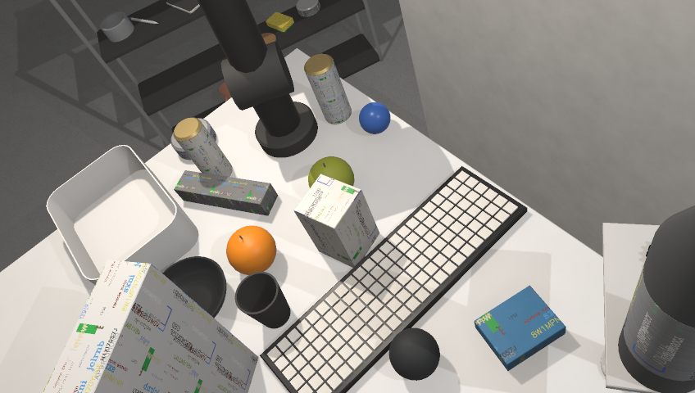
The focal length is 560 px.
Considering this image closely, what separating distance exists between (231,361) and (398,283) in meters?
0.26

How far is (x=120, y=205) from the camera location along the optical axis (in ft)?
3.56

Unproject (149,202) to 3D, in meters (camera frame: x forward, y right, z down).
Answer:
(1.068, -0.376, 0.012)

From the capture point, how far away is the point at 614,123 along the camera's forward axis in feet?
3.41

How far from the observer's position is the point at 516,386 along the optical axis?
0.71m

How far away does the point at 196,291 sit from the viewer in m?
0.92

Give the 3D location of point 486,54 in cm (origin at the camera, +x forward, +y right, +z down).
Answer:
(121.5, 30.0, -30.7)

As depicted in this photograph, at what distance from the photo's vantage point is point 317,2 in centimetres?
205.0

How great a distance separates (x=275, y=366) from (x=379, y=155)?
15.78 inches

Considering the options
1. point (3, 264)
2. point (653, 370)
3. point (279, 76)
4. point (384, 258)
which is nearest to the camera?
point (653, 370)

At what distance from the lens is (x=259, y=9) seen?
2643mm

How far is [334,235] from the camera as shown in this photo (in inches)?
31.38

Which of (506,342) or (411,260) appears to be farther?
(411,260)

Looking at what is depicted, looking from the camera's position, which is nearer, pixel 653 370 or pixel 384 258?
pixel 653 370

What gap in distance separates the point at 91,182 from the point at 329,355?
1.987 ft

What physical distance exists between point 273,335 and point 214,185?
11.94 inches

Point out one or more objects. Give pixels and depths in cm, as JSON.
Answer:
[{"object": "bin", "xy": [120, 215], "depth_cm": 106.9}, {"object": "cup", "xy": [260, 297], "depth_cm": 85.5}, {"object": "ball", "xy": [414, 354], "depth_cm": 70.7}]

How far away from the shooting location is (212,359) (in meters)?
0.71
